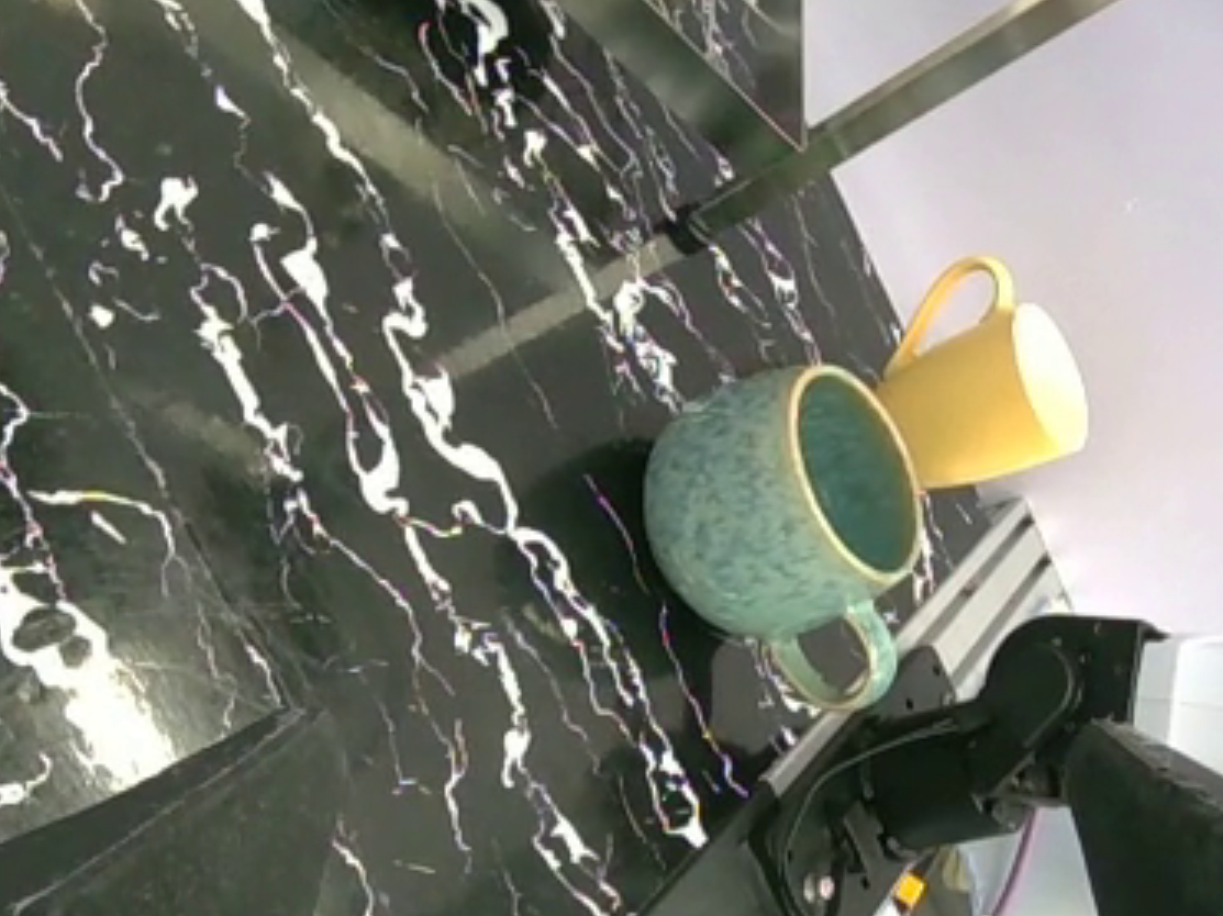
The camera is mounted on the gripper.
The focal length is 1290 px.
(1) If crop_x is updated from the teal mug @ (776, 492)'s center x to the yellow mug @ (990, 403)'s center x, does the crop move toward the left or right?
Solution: right
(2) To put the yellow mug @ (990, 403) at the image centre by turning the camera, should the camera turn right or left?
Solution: right
